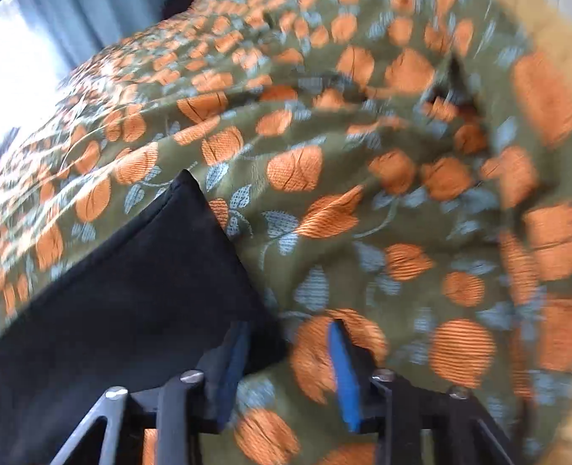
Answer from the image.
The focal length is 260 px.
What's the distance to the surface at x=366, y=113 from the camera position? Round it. 0.18 m
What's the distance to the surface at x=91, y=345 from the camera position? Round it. 0.12 m
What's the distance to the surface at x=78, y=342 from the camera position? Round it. 0.12 m
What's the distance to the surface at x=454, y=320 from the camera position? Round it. 0.10 m
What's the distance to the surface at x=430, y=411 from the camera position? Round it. 0.05 m
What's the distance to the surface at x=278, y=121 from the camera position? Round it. 0.19 m
